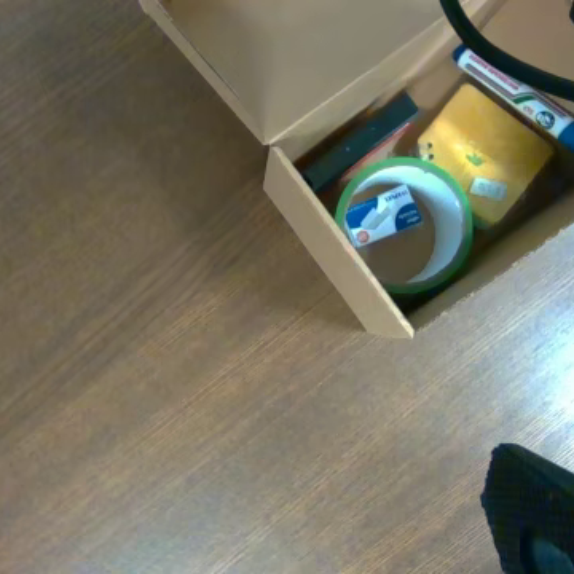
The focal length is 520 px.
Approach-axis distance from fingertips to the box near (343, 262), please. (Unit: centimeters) 21 centimeters
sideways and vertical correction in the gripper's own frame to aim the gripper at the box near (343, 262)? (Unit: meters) right: 0.06 meters, down: 0.05 meters
